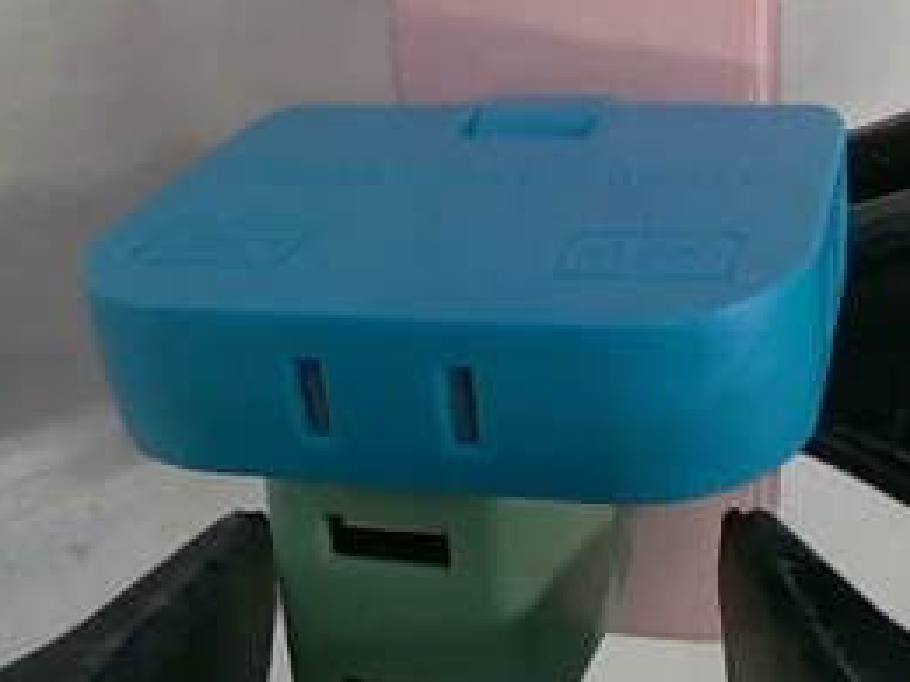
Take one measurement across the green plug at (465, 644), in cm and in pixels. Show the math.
True size ≈ 3.2 cm
Edge pixels: (288, 632), (592, 654)
Apparent size = √((592 - 288)² + (654 - 632)²) = 305 px
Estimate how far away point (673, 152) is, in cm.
12.5
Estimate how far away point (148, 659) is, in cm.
10.3
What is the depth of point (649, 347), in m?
0.098
